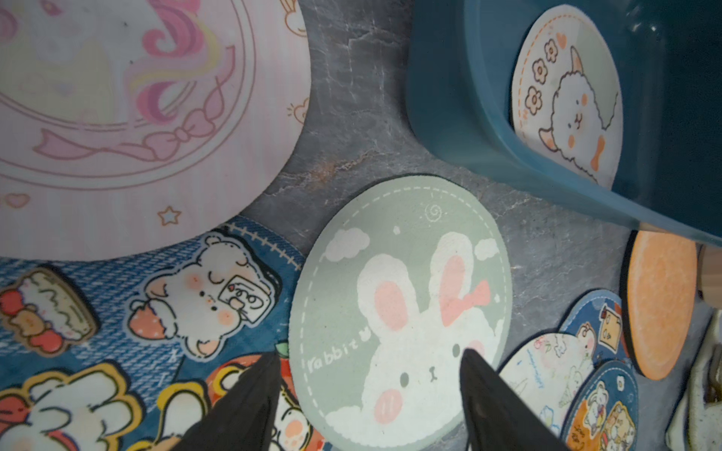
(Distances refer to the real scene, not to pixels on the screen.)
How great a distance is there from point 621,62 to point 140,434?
1.564ft

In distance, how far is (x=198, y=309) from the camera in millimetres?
123

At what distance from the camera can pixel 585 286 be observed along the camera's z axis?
0.26 meters

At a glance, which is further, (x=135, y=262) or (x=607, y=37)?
(x=607, y=37)

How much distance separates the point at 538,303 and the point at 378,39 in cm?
24.1

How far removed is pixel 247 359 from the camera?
13.2 cm

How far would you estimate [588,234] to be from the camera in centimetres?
25.9

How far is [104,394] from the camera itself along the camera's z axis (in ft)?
0.36

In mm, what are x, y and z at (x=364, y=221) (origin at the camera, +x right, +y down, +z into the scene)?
(1, 0, 156)

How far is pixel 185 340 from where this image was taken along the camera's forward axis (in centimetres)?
12.1

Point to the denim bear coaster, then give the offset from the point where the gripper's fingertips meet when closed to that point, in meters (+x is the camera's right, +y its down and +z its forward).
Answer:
(187, 288), offset (-0.085, -0.021, 0.026)

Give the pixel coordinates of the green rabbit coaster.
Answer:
(399,309)

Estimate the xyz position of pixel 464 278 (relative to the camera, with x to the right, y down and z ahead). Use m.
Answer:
(0.077, 0.040, 0.191)

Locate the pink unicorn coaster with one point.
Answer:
[117,117]

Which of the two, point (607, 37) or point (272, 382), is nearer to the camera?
point (272, 382)

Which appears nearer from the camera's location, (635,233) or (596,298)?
(596,298)

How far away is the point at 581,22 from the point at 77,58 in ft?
1.18

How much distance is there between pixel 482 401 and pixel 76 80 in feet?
0.61

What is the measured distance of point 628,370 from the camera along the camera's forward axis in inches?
11.54

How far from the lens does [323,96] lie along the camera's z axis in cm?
14.5
